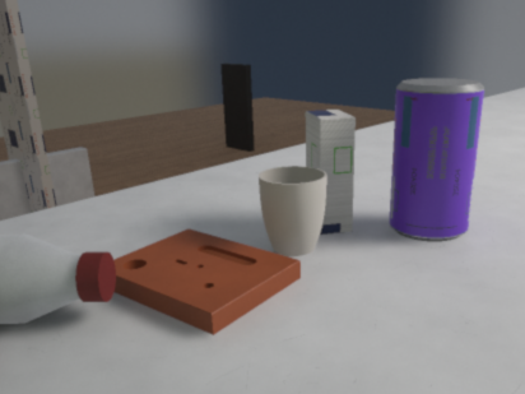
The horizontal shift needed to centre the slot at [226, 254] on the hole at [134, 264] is 62 mm.
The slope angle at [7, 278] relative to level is 66 deg.
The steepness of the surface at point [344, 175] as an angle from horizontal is 90 deg.
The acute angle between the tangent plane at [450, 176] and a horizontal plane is 90 deg.
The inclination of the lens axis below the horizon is 18 deg.
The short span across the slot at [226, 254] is 12 mm.
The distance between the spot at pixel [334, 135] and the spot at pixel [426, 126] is 70 mm.
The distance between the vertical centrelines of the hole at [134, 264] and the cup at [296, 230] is 123 mm.
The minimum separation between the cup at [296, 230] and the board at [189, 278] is 19 mm.
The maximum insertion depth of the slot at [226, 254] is 4 mm.
